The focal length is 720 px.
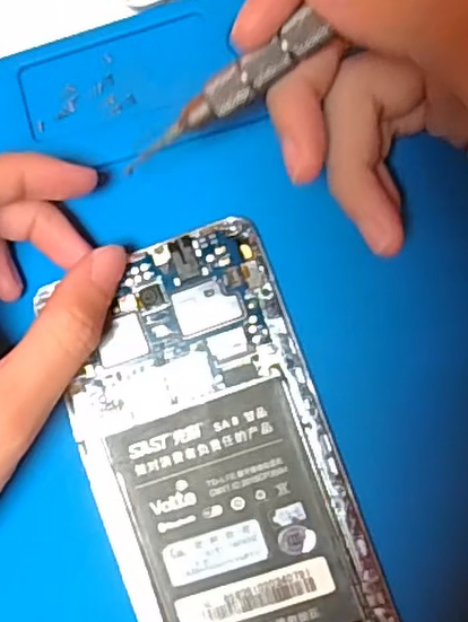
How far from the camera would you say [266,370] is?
21.0 centimetres

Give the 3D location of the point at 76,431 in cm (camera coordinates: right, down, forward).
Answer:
(-4.8, 3.7, 21.5)

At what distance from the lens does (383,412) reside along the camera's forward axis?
0.721 feet

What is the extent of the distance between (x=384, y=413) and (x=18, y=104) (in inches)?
5.78

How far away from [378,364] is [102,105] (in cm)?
11.5

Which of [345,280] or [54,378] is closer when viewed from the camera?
[54,378]

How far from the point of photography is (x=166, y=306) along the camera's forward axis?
21.2 centimetres

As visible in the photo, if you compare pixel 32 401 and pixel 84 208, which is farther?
pixel 84 208

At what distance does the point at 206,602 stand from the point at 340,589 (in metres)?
0.04

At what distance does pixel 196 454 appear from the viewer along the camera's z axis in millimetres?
212

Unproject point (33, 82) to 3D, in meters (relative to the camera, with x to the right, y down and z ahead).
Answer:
(-0.063, -0.071, 0.223)

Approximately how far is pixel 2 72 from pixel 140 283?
0.08m

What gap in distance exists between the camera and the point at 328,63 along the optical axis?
0.18 m

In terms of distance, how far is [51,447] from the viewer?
216 millimetres

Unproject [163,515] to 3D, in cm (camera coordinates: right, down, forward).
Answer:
(-2.1, 6.1, 21.1)

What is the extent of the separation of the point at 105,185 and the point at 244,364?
0.228ft

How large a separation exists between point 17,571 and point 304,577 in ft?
0.29

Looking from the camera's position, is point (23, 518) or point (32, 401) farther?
point (23, 518)

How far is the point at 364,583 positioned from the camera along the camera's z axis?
210mm

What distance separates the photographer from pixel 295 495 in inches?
8.33

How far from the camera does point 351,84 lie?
7.45 inches
